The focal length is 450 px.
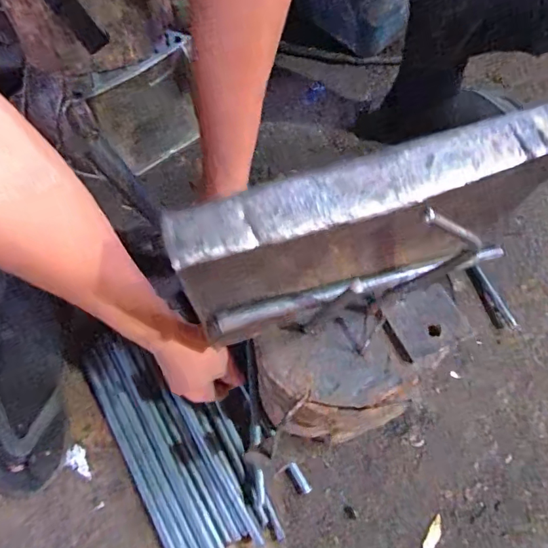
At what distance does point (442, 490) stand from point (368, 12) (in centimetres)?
68.6

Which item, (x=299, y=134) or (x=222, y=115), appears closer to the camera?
(x=222, y=115)

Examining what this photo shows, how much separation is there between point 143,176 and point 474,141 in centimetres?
53.5

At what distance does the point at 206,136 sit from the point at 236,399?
33.5cm

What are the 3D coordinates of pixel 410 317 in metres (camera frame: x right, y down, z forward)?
(0.127, 0.041, 0.420)

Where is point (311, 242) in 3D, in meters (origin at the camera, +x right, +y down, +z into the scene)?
(0.024, -0.021, 0.290)

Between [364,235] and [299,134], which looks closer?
[364,235]

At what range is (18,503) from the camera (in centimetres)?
55.2

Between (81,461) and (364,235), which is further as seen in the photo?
(81,461)

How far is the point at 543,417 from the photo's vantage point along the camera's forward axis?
572 millimetres

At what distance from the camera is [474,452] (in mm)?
562

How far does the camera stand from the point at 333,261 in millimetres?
332

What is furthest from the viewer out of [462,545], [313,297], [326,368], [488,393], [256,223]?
[488,393]

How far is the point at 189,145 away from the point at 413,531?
630mm

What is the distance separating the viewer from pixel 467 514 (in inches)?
21.23

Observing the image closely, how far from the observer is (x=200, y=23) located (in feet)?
1.07

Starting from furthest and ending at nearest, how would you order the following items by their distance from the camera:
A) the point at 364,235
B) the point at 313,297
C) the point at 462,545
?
the point at 462,545 → the point at 313,297 → the point at 364,235

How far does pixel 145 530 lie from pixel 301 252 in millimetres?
436

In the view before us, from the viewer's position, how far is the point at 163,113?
2.179 ft

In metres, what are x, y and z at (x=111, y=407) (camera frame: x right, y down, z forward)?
(-0.209, 0.172, 0.581)

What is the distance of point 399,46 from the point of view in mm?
750

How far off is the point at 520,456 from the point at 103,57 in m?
0.72

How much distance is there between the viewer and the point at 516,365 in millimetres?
593
